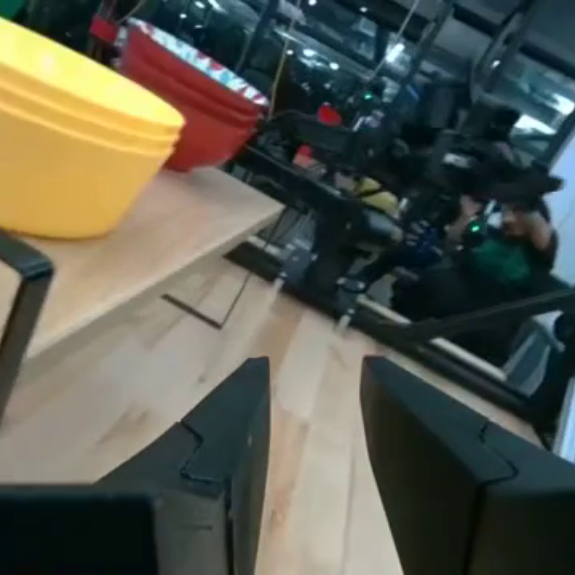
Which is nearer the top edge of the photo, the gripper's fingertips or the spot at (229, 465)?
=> the gripper's fingertips
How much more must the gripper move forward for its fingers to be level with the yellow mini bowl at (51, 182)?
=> approx. 8.2 cm
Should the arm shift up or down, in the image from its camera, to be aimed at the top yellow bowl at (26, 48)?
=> up
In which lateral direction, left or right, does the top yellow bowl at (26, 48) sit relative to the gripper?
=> left
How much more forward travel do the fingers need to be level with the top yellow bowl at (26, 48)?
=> approx. 16.2 cm
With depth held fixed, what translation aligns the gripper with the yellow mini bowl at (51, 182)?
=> 8.6 cm to the left and 3.0 cm up
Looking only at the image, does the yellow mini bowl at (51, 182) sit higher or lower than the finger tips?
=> higher
